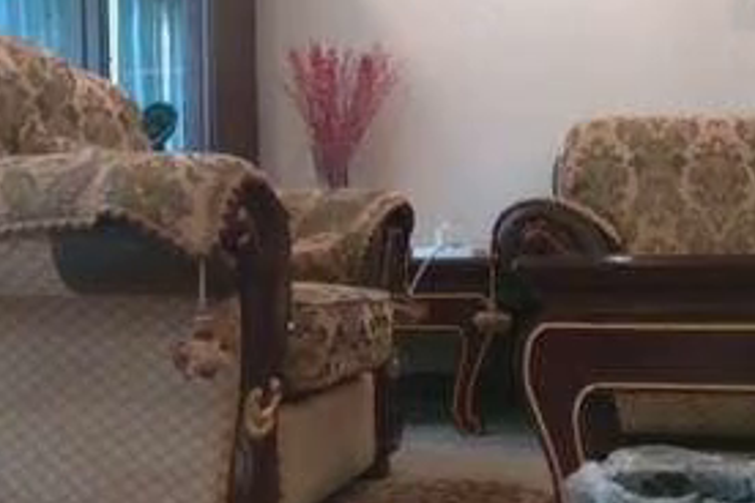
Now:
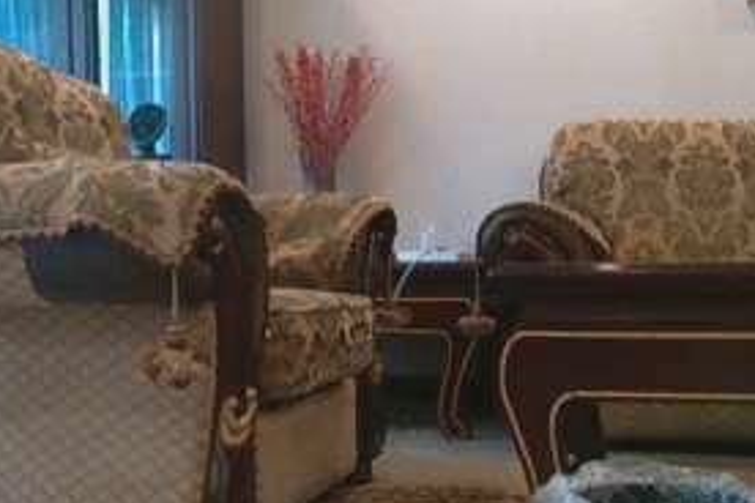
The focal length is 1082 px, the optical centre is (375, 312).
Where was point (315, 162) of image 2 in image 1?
[328, 160]
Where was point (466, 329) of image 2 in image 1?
[481, 325]
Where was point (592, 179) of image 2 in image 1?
[605, 176]
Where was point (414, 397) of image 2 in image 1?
[425, 395]
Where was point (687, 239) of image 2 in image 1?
[701, 235]
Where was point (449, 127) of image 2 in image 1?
[462, 124]
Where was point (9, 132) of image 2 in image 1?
[31, 126]
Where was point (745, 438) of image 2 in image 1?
out of view
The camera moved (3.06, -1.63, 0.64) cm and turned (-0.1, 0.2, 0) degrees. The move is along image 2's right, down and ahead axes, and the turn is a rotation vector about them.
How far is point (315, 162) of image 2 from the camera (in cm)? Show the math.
Same point in image 1: (328, 160)
Lens distortion: small
Corrected for the turn = (328, 160) rotated by (0.1, -0.2, 0) degrees = (324, 158)
Shift in x = 324 - 315 = 9 px, too small to triangulate
Estimated depth ~ 372.1 cm
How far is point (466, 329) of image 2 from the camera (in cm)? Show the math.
Same point in image 1: (481, 325)
Lens distortion: small
Corrected for the turn = (481, 325) rotated by (0.1, -0.2, 0) degrees = (477, 323)
Shift in x = 477 - 466 = 11 px
Pixels from centre = 477 - 375 = 102 px
Depth = (focal length * move right - pixels from centre * move ahead) / shift = (1082 * 3.06 - 102 * 0.64) / 11 = (3310.92 - 65.28) / 11 = 3245.64 / 11 = 295.1 cm
